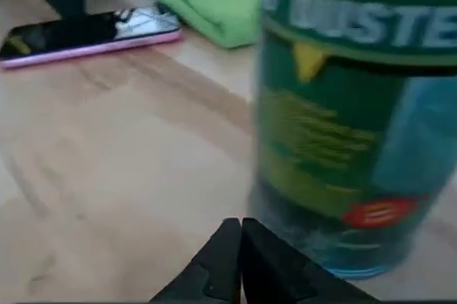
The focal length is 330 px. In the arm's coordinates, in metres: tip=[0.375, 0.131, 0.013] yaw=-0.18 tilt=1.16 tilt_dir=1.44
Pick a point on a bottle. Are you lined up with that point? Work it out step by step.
Bottle: pixel (389, 69)
Spot straight below the gripper: (246, 268)
Offset right in the picture ≈ 0.031 m
Offset up in the picture ≈ -0.007 m, after correcting for the viewing angle (in raw pixels, the point is above the landing spot)
Picture right, in the arm's axes = (cos(yaw), sin(yaw)) = (cos(-0.18), sin(-0.18)) = (0.984, -0.179)
Picture up, in the arm's axes = (-sin(yaw), cos(yaw)) = (0.179, 0.984)
Move = offset right × picture right + offset up × picture up = 0.031 × (0.984, -0.179) + (-0.007) × (0.179, 0.984) = (0.029, -0.012) m
Target = tip + move = (0.375, 0.131) + (0.029, -0.012) = (0.404, 0.119) m
Length of the move = √(0.029² + (-0.012)²) = 0.031 m
Lined up (within 0.02 m)? 0.031 ≥ 0.02, so no
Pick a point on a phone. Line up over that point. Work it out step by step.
Phone: pixel (109, 31)
Spot straight below the gripper: (246, 268)
Offset right in the picture ≈ -0.099 m
Offset up in the picture ≈ 0.221 m
Picture right, in the arm's axes = (cos(yaw), sin(yaw)) = (cos(-0.18), sin(-0.18)) = (0.984, -0.179)
Picture up, in the arm's axes = (-sin(yaw), cos(yaw)) = (0.179, 0.984)
Move = offset right × picture right + offset up × picture up = -0.099 × (0.984, -0.179) + 0.221 × (0.179, 0.984) = (-0.058, 0.235) m
Target = tip + move = (0.375, 0.131) + (-0.058, 0.235) = (0.317, 0.366) m
Length of the move = √((-0.058)² + 0.235²) = 0.242 m
Lined up already (within 0.02 m)? 0.242 ≥ 0.02, so no
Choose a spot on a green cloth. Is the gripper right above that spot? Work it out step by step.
Green cloth: pixel (220, 15)
Spot straight below the gripper: (246, 268)
Offset right in the picture ≈ -0.004 m
Offset up in the picture ≈ 0.210 m
Picture right, in the arm's axes = (cos(yaw), sin(yaw)) = (cos(-0.18), sin(-0.18)) = (0.984, -0.179)
Picture up, in the arm's axes = (-sin(yaw), cos(yaw)) = (0.179, 0.984)
Move = offset right × picture right + offset up × picture up = -0.004 × (0.984, -0.179) + 0.210 × (0.179, 0.984) = (0.034, 0.207) m
Target = tip + move = (0.375, 0.131) + (0.034, 0.207) = (0.409, 0.338) m
Length of the move = √(0.034² + 0.207²) = 0.210 m
Lined up (within 0.02 m)? 0.210 ≥ 0.02, so no
